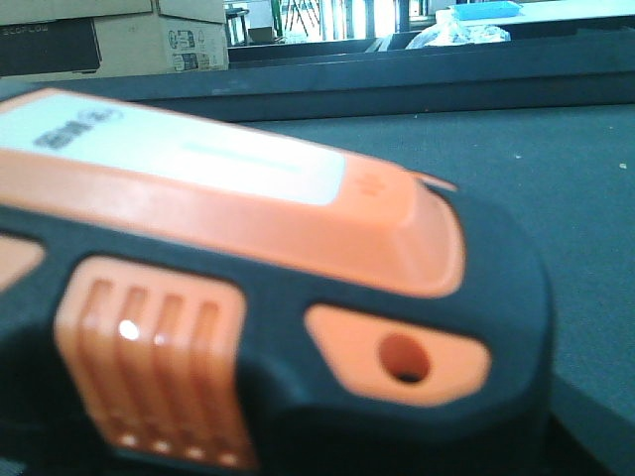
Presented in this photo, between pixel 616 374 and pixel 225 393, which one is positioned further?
pixel 616 374

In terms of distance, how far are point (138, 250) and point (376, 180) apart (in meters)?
0.037

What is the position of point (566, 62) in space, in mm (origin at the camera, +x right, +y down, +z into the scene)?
(318, -202, 629)

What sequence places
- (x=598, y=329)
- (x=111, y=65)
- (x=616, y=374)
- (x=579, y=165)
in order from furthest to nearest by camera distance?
(x=111, y=65)
(x=579, y=165)
(x=598, y=329)
(x=616, y=374)

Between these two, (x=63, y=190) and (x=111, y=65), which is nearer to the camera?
(x=63, y=190)

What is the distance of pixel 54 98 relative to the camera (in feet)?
0.298

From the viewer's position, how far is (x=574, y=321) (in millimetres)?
296

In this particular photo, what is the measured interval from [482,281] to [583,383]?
0.234m

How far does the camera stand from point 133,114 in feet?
0.290

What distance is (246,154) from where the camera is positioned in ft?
0.266

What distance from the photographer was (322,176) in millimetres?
78

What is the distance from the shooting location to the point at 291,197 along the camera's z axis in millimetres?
71

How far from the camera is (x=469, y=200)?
8.3cm

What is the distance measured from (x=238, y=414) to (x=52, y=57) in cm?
88.0

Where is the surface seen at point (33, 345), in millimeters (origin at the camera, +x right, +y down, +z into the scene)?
(-32, 14, 57)

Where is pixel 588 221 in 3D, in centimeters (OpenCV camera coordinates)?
(22.0, -0.1, 39.8)

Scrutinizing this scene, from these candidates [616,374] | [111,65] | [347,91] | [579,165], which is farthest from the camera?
[111,65]

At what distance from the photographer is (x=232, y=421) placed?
6.0 cm

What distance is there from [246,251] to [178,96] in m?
0.744

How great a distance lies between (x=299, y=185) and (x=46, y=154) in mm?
36

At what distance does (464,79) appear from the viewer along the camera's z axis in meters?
0.661

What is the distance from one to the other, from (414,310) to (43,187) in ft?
0.167

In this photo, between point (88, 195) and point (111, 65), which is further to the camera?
point (111, 65)
